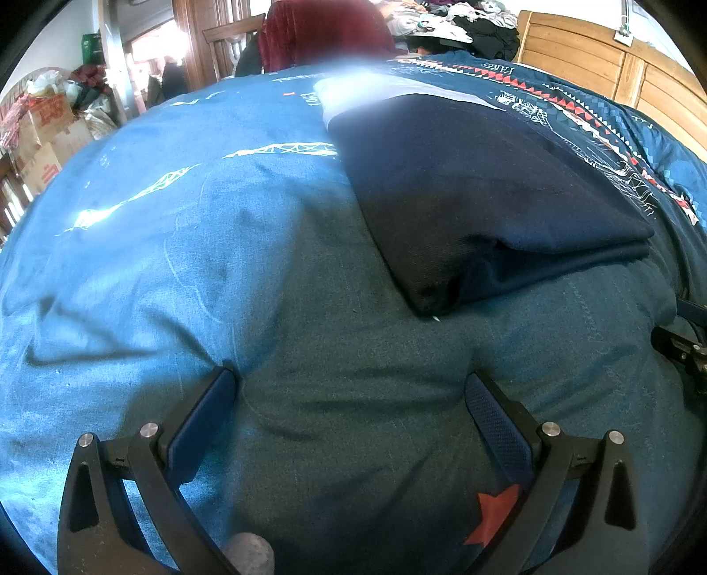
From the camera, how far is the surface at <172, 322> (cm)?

10.4 cm

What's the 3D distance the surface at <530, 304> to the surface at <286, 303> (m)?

0.110 m

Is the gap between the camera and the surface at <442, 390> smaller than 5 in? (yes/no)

yes

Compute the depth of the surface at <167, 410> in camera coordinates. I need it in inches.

3.3 in

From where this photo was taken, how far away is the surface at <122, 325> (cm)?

10.2 cm

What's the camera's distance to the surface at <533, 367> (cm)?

8.8 cm

